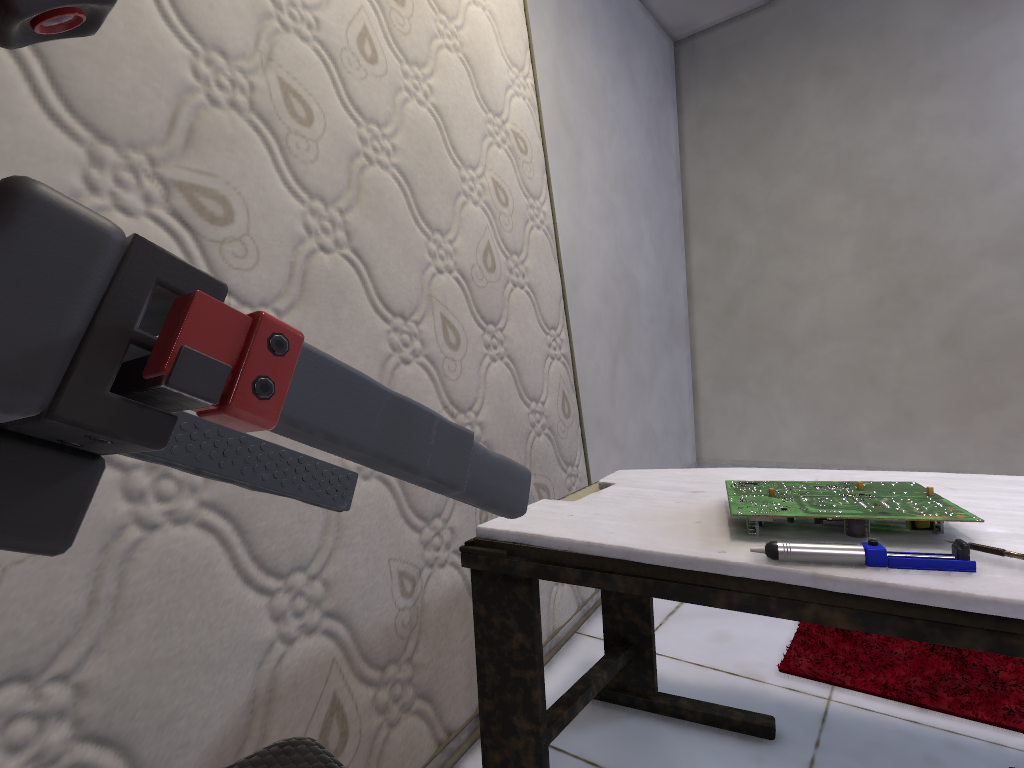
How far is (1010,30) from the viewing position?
241.2 centimetres

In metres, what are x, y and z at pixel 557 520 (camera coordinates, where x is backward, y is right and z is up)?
(-0.782, 0.064, -0.193)

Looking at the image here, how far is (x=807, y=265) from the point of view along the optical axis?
2922 millimetres

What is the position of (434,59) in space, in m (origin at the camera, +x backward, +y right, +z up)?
(-1.275, -0.179, 0.749)

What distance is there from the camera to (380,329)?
3.240 feet

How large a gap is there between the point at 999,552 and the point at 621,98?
2643mm

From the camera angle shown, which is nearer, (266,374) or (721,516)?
(266,374)

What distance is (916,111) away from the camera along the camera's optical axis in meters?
2.620

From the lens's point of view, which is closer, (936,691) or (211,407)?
(211,407)

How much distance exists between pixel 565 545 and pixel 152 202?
2.231 ft

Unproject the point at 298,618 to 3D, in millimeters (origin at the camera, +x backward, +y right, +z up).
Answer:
(-756, -292, -321)

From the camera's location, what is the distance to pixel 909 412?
8.817ft

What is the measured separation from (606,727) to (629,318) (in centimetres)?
191.7

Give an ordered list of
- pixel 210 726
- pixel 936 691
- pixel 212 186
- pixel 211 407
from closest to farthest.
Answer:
pixel 211 407, pixel 210 726, pixel 212 186, pixel 936 691

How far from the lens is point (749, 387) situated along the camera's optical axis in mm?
3123

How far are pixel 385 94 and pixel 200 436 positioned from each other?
3.644 feet

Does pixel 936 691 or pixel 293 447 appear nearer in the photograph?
pixel 293 447

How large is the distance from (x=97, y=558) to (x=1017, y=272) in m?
3.314

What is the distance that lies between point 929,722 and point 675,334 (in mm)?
2321

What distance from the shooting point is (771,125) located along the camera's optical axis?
9.829ft

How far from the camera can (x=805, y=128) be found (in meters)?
2.899

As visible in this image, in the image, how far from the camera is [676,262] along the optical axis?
3.187 m

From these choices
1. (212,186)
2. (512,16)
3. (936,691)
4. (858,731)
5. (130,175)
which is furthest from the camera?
(512,16)
